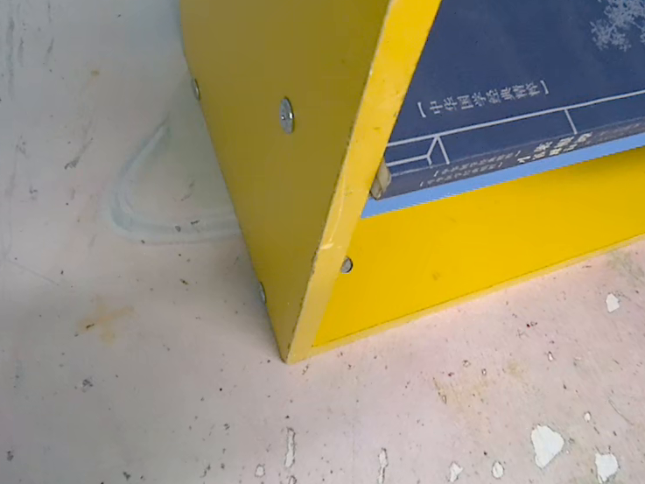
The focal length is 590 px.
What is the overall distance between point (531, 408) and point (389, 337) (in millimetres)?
86

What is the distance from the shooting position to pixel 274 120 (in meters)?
0.215

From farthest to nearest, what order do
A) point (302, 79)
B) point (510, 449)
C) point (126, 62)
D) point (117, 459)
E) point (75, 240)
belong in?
point (126, 62), point (75, 240), point (510, 449), point (117, 459), point (302, 79)

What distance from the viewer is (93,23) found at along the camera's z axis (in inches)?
15.09

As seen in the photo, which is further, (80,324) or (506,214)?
(506,214)

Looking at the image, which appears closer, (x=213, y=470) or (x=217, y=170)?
(x=213, y=470)

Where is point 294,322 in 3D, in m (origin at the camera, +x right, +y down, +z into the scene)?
(-0.010, 0.033, 0.261)

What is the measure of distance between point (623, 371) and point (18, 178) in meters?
0.346

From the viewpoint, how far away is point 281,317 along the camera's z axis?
0.283m

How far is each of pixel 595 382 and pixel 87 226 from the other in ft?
0.942

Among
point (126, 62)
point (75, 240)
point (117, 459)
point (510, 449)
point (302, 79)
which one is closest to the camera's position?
point (302, 79)

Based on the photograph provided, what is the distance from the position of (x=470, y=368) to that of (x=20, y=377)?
215 mm

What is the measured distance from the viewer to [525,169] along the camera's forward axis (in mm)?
204

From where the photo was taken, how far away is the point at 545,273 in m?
0.348

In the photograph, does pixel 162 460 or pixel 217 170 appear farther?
pixel 217 170

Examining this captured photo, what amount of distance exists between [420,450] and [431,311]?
0.226 ft

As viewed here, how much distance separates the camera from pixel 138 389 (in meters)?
0.291

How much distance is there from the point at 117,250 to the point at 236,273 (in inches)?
2.35

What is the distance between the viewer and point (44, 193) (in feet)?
1.080

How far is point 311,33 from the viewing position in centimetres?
15.8

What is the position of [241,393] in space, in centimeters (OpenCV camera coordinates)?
(-3.7, 6.8, 29.5)

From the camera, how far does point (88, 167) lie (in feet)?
1.113

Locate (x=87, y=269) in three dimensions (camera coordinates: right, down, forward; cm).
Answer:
(-11.3, 1.2, 31.4)
